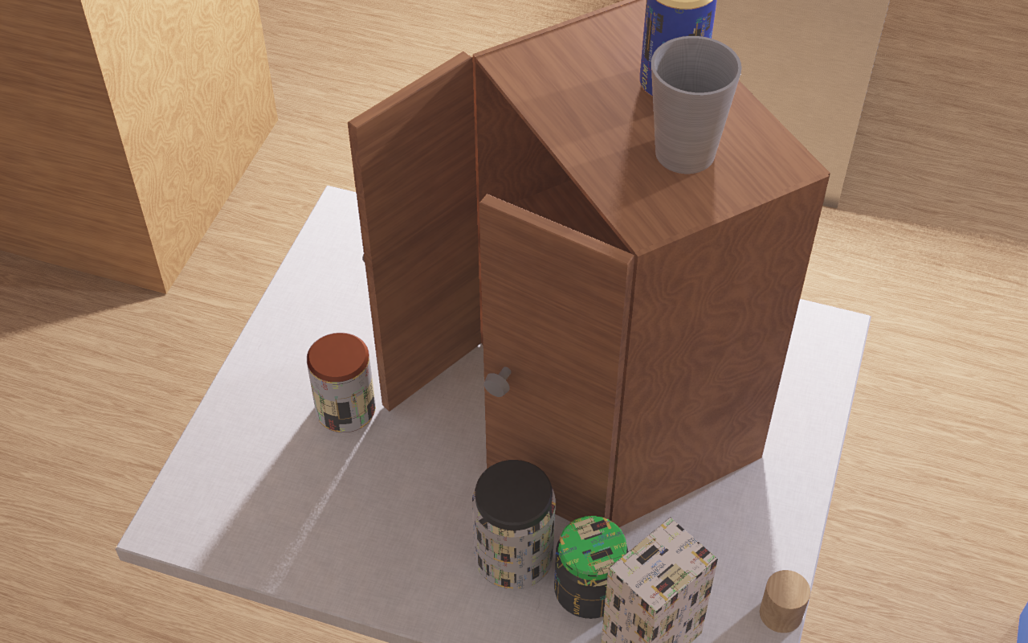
The physical width of the cup at [687, 112] comes out to seven centimetres.
Width-wise, the can at [341, 382] comes in at seven centimetres.
Edge to edge, the jar at [513, 524] spans nine centimetres.
The longest measurement of the cup at [687, 112] is around thirteen centimetres.
The actual length of the can at [341, 382] is close to twelve centimetres.
